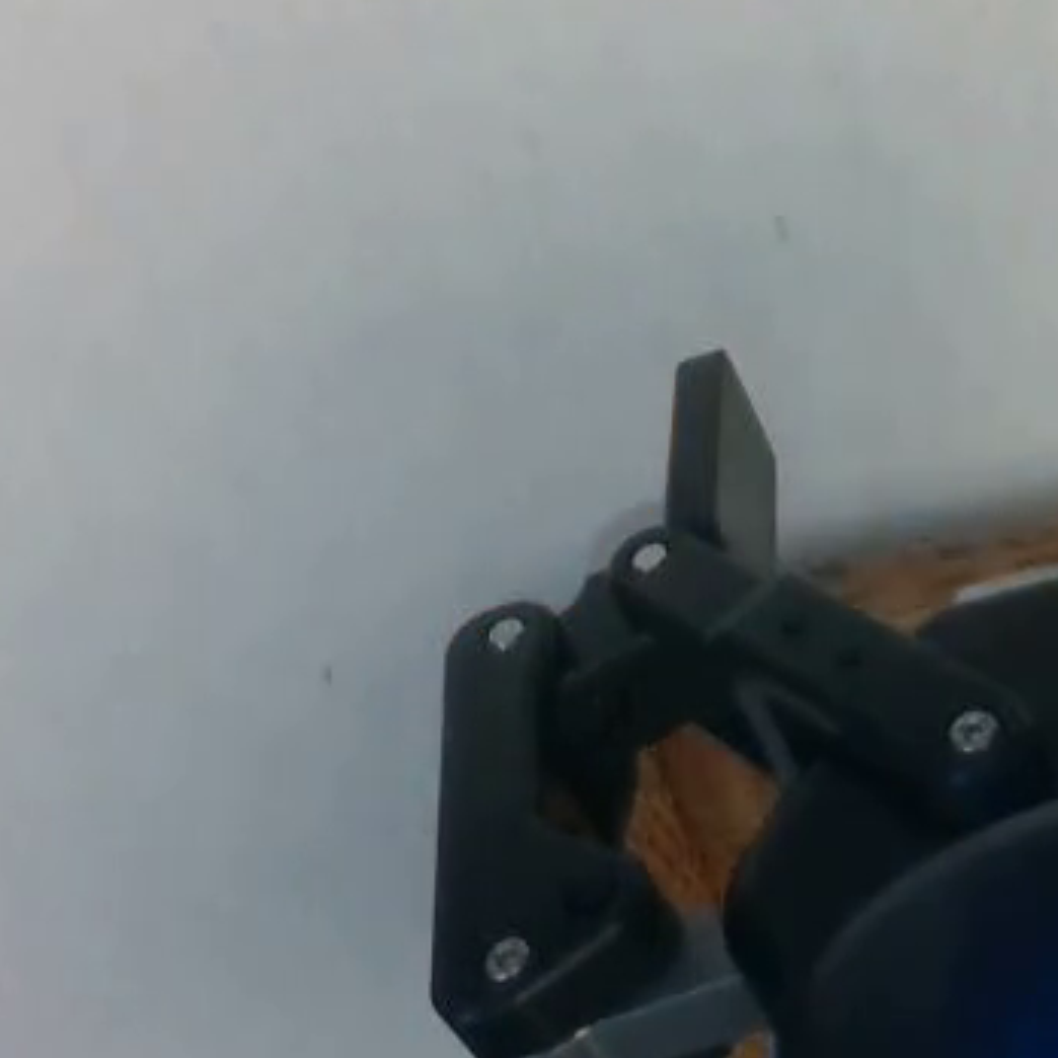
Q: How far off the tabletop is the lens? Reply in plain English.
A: It's 14.7 inches up.
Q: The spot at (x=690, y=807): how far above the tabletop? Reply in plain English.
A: Its height is 0.7 inches.
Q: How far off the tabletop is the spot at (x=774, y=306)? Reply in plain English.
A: It's 0.0 inches up.
